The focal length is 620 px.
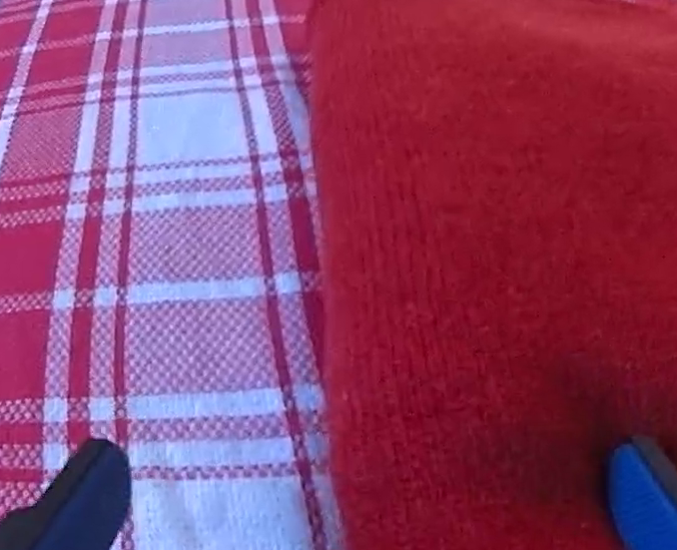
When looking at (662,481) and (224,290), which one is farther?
(224,290)

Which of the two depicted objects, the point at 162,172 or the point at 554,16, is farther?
the point at 162,172

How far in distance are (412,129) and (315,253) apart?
0.189 feet

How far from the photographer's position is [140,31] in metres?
0.280

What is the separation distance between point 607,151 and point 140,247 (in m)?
0.142

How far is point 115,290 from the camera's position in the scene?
0.594ft

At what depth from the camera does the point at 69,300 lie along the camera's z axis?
0.179 meters

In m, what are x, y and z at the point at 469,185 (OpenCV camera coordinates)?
(0.029, -0.020, 0.133)

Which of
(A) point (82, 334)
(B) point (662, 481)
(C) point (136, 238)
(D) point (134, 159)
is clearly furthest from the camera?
(D) point (134, 159)

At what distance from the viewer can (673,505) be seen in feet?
0.271

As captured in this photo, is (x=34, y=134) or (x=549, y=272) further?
(x=34, y=134)

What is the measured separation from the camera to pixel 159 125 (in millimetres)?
233

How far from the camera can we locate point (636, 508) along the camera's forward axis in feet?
0.305

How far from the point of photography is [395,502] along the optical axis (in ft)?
0.339

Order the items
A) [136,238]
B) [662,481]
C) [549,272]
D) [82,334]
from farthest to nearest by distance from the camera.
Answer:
[136,238] > [82,334] > [549,272] > [662,481]

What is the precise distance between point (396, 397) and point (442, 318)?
0.018 meters

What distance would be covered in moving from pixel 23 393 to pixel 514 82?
0.524 ft

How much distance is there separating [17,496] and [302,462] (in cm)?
7.7

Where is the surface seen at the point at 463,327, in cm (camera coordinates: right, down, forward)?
(2.4, 1.0, 11.6)

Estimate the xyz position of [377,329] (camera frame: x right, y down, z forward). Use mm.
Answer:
(8, 11, 120)

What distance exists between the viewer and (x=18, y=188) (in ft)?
0.693

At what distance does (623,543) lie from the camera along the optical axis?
9.7 centimetres

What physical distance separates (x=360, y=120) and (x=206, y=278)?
68 mm
